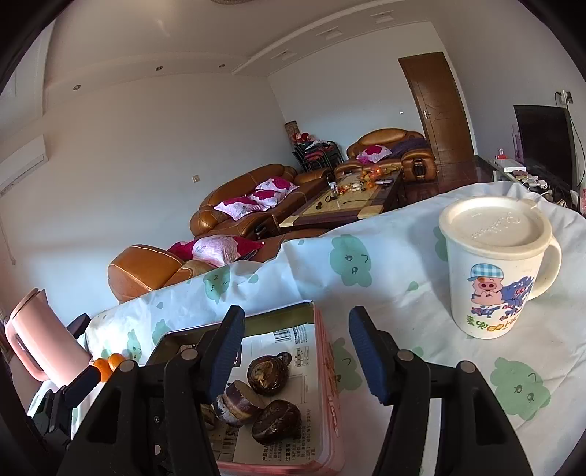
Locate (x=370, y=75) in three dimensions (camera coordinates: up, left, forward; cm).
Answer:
(319.2, -135.0, 295.5)

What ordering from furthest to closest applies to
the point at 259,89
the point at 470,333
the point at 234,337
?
1. the point at 259,89
2. the point at 470,333
3. the point at 234,337

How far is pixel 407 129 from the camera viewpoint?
10.554ft

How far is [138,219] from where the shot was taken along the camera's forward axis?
6.663ft

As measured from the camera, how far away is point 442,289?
7.77 inches

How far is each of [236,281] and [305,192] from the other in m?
2.744

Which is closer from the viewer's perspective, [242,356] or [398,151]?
[242,356]

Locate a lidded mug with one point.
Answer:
[494, 271]

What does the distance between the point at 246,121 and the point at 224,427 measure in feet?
13.436

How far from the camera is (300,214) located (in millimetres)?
1774

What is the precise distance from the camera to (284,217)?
2456 mm

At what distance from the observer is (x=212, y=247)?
4.372 ft

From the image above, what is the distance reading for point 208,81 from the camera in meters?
2.681

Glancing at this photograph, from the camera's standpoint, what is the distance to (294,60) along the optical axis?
3248mm

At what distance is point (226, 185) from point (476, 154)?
427.7cm

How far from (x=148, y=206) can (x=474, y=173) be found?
4.500 meters

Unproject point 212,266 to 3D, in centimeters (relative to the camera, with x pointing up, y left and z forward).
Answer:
(-8.2, 47.2, 121.6)

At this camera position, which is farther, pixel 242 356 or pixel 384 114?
pixel 384 114
